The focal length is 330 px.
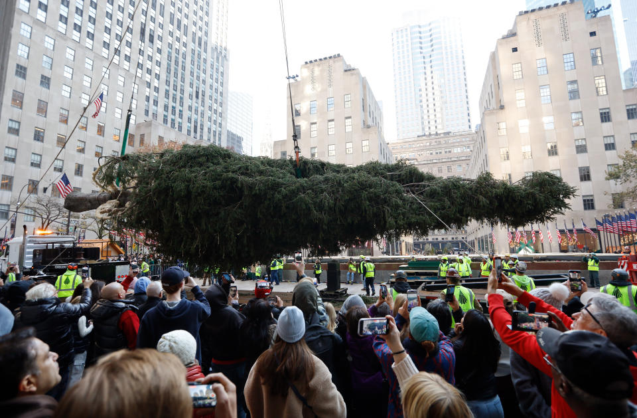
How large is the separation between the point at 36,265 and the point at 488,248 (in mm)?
54194

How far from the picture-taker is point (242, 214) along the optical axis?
34.7 feet

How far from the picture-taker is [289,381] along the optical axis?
2793mm

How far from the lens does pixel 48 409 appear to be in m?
1.69

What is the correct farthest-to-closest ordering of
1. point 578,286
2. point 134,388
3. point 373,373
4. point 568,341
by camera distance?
point 578,286, point 373,373, point 568,341, point 134,388

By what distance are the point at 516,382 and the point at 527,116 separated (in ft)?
179

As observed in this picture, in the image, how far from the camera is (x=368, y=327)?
2715mm

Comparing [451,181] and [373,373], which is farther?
[451,181]

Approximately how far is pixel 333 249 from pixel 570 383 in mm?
11473

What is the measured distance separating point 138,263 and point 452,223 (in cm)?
2200

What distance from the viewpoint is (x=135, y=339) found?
4777 mm

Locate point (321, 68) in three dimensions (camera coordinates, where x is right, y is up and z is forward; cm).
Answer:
(56, 2637, 6178)

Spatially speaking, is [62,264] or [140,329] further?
[62,264]

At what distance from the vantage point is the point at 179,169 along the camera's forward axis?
10.9 metres

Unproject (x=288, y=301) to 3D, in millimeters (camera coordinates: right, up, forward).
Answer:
(-1177, -3596, 12789)

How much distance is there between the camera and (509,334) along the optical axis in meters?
2.83

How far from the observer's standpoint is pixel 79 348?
6977 millimetres

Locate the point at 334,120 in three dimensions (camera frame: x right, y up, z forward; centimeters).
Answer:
(297, 1614, 6000)

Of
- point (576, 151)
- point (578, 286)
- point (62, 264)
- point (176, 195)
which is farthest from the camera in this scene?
point (576, 151)

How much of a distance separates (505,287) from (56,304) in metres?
6.08

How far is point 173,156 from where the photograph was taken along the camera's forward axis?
11250 mm

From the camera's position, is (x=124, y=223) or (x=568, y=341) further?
(x=124, y=223)

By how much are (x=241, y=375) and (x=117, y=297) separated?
86.5 inches
